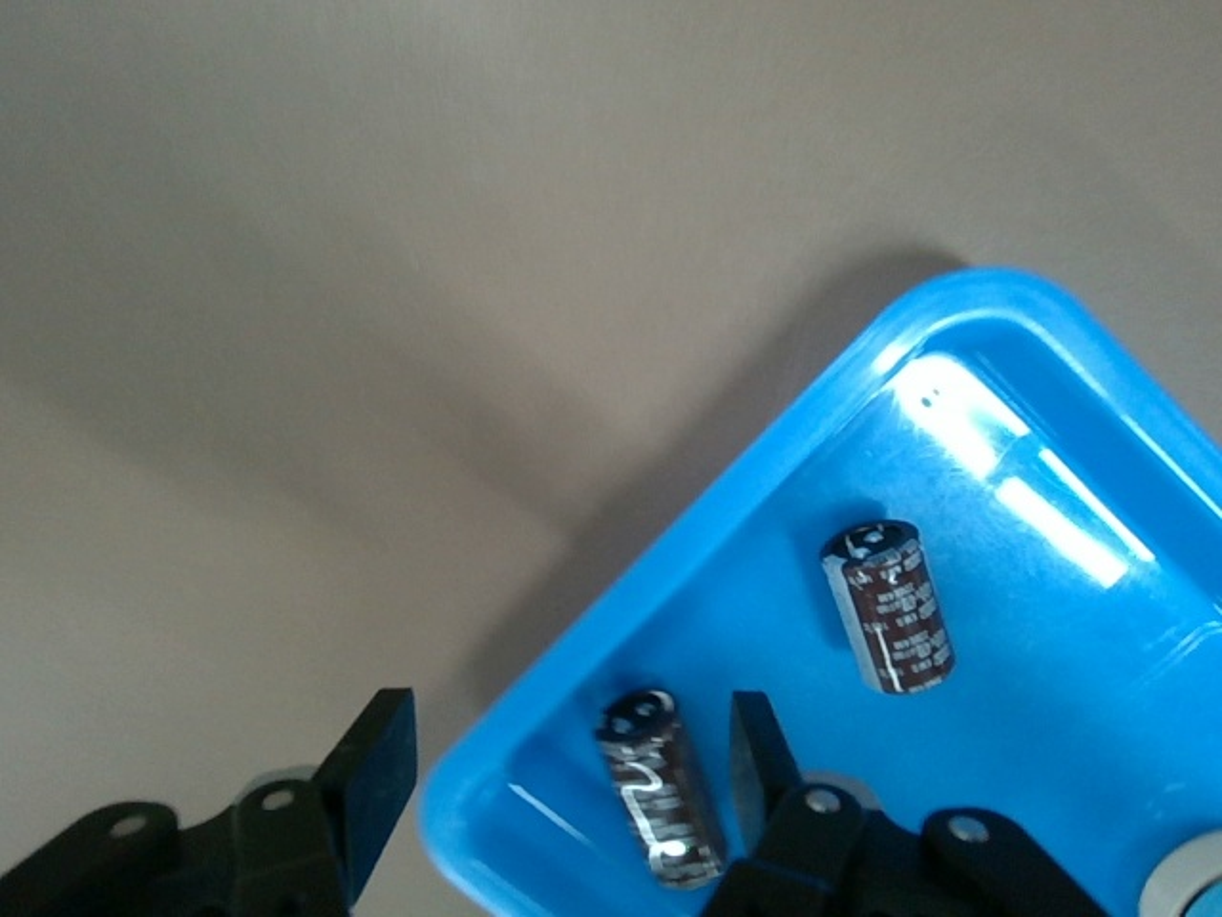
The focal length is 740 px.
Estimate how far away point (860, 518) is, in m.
0.239
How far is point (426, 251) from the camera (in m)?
0.227
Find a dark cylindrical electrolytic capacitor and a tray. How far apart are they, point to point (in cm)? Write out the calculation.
Dark cylindrical electrolytic capacitor: pixel (875, 568), depth ≈ 21.4 cm
Tray: pixel (986, 419), depth ≈ 22.8 cm
Difference in the image plane ≈ 5.9 cm
Depth difference = 22.8 - 21.4 = 1.4 cm
Distance = √(difference in the image plane² + depth difference²) = √(5.9² + 1.4²) = 6.1 cm
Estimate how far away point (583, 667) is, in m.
0.226
